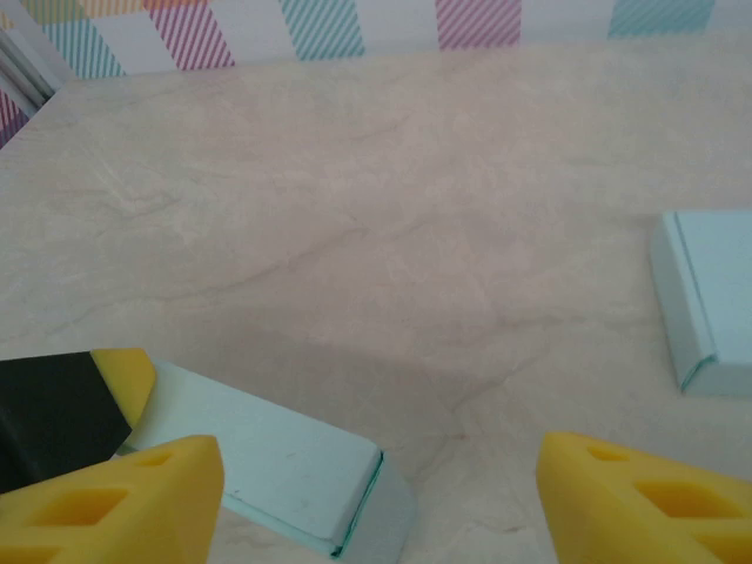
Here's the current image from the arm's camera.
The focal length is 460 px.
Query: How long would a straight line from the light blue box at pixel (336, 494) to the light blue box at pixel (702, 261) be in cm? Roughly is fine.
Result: 24 centimetres
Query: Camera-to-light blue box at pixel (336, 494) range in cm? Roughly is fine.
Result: 17 centimetres
